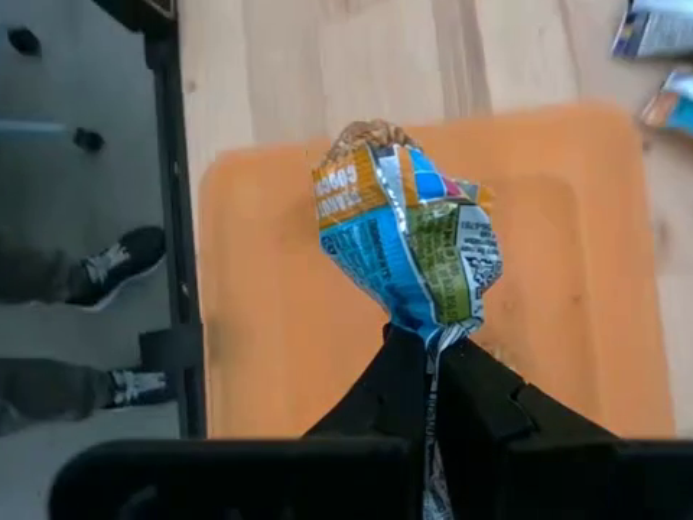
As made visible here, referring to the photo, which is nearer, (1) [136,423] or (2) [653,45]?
(2) [653,45]

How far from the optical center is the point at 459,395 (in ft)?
0.245

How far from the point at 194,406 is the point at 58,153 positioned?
136.1 centimetres

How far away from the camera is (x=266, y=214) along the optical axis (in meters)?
0.282

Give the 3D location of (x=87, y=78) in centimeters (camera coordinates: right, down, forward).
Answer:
(-73.0, -51.3, 136.9)

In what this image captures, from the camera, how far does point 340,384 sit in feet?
0.853

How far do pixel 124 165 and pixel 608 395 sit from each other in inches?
53.00

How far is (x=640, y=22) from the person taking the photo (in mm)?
223

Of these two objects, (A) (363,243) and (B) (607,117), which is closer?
(A) (363,243)

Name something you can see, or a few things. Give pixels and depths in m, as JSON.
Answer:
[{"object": "blue-and-gold bar", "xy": [410, 239], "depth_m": 0.085}]

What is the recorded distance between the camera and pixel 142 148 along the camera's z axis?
4.264 feet

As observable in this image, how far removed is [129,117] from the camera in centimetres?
132.0

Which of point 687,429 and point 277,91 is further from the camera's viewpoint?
point 277,91

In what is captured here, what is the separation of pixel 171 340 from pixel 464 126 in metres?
0.211

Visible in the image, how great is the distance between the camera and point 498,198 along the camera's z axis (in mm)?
247

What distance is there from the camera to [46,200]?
1.362 m

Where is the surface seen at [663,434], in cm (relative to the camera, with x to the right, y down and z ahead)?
(15.5, 8.5, 21.6)

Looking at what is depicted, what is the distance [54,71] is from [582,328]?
162.4 cm
